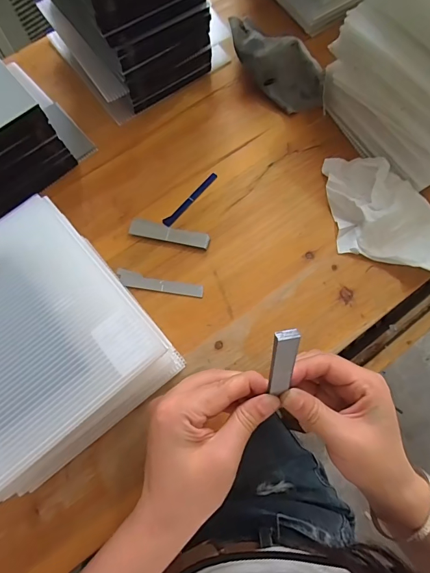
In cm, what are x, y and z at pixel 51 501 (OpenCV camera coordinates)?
(-13.5, 17.8, 31.3)

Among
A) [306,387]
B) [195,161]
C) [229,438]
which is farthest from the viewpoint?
[195,161]

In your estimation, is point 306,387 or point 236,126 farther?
point 236,126

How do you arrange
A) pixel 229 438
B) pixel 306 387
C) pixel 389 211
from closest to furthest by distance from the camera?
pixel 229 438
pixel 306 387
pixel 389 211

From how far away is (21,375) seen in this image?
0.836ft

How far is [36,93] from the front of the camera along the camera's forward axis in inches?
16.74

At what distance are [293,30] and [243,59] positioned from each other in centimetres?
10.2

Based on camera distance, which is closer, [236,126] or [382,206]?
[382,206]

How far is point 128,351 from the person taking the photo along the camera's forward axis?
0.832ft

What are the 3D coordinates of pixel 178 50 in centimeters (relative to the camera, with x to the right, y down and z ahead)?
(-3.7, -23.8, 38.3)

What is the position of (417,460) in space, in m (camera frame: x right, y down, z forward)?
(0.551, 0.474, 1.028)

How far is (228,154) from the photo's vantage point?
0.414m

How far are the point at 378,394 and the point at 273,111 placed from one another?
32.0cm

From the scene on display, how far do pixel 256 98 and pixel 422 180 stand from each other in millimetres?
200

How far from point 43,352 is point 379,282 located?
30.2 centimetres

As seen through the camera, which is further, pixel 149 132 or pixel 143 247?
pixel 149 132

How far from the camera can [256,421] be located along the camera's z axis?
0.268m

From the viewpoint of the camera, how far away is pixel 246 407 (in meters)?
0.270

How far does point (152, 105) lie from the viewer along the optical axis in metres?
0.428

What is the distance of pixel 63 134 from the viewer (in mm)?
410

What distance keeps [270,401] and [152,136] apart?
12.24 inches

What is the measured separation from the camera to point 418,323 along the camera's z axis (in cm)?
43.1

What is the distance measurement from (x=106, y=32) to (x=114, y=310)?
240 millimetres
